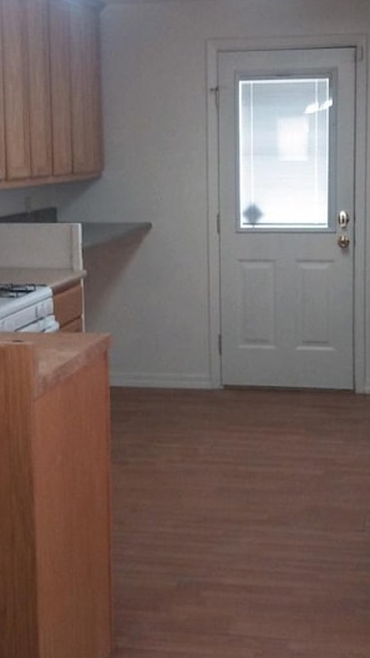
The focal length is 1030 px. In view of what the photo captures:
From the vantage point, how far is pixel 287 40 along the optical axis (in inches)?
217

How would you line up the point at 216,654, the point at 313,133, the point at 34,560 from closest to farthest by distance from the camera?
the point at 34,560
the point at 216,654
the point at 313,133

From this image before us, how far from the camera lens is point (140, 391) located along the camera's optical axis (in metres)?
5.96

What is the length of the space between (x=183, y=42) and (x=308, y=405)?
2120 millimetres

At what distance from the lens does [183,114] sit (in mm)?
5736

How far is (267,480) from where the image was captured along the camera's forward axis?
14.3ft

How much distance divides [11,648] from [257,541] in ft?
5.36

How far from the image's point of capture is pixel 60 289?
4452mm

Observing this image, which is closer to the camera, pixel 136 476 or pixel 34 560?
pixel 34 560

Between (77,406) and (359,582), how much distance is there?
54.4 inches

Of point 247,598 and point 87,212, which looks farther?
point 87,212

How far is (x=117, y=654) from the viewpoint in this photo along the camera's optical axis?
2.95 m

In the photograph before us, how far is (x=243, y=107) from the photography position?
5.66m

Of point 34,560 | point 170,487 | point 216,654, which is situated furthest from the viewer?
point 170,487

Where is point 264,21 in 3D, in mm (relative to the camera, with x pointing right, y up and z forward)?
(435, 1676, 5523)

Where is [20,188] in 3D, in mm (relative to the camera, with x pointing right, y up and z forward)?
(-856, 732, 5335)

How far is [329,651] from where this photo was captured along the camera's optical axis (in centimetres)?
294

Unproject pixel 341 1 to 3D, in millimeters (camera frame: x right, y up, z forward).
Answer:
(839, 1747, 5395)

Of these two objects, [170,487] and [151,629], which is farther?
[170,487]

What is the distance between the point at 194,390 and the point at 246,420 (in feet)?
2.31

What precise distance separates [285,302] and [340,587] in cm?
264

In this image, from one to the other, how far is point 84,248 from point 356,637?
9.22 feet

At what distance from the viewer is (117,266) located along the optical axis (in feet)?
19.6
